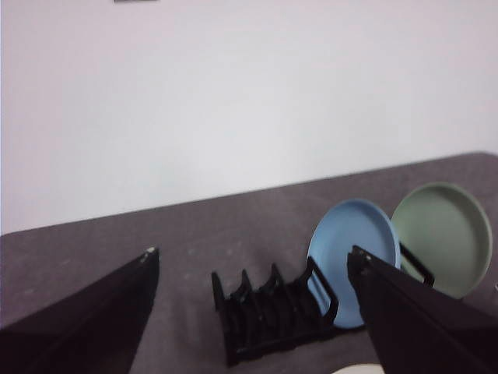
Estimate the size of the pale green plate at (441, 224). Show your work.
Real size ~ 17.7 cm
Opposite edges: (415, 189), (481, 279)
Size in the image = sqrt((481 - 415)**2 + (279 - 189)**2) = 112 px
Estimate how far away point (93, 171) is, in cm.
81.4
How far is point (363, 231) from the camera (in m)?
0.575
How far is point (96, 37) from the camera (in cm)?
71.1
